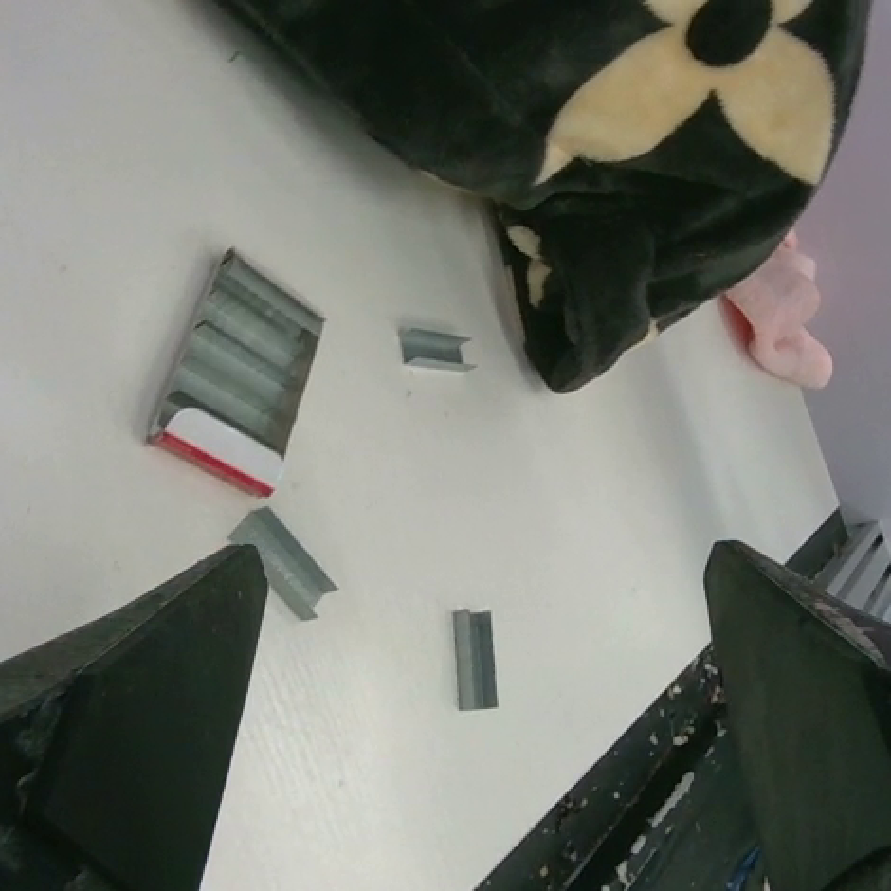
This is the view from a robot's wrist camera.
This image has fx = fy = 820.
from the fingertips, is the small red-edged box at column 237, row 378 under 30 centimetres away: yes
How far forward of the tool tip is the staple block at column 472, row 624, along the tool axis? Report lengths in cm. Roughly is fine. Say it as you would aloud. seven centimetres
